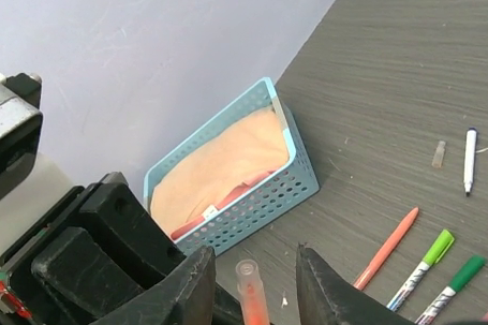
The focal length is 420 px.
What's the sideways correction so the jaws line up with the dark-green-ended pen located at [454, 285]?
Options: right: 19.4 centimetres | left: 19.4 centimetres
right: 19.4 centimetres

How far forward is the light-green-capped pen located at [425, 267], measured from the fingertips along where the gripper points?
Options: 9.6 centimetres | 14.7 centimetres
14.7 centimetres

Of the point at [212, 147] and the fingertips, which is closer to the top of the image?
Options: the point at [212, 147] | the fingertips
the point at [212, 147]

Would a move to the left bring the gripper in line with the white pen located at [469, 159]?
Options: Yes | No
No

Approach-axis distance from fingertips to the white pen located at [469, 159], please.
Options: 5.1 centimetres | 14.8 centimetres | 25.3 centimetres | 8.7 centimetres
25.3 centimetres

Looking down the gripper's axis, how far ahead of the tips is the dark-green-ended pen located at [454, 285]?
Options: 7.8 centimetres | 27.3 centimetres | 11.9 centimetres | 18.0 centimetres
11.9 centimetres

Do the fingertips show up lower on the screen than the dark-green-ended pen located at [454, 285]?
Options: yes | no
no

